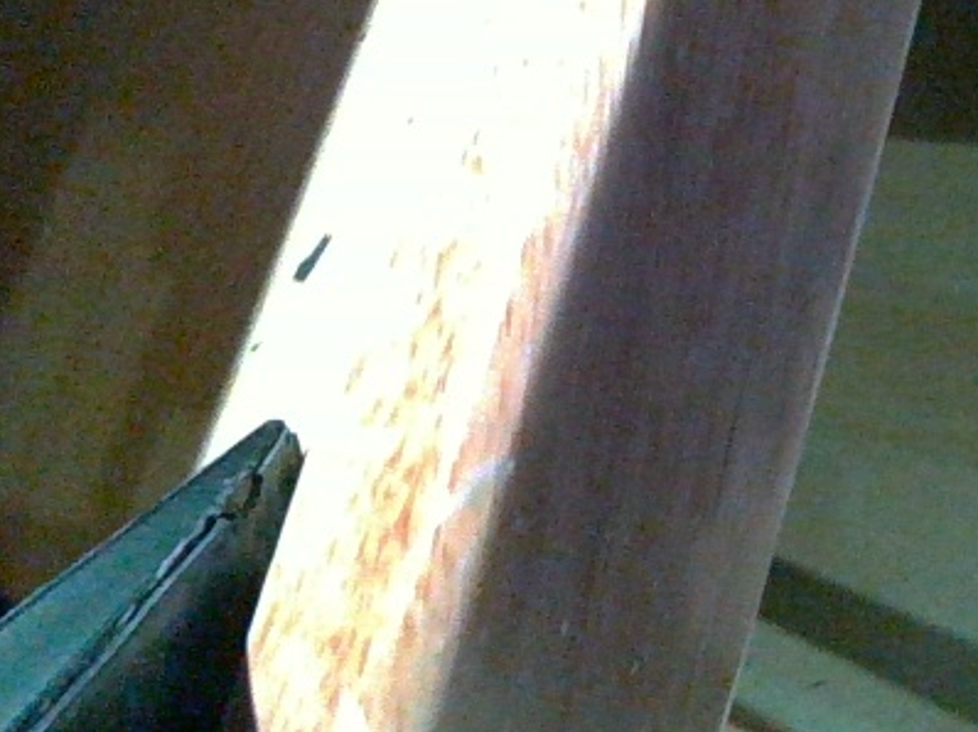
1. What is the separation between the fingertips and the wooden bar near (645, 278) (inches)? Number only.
1.2
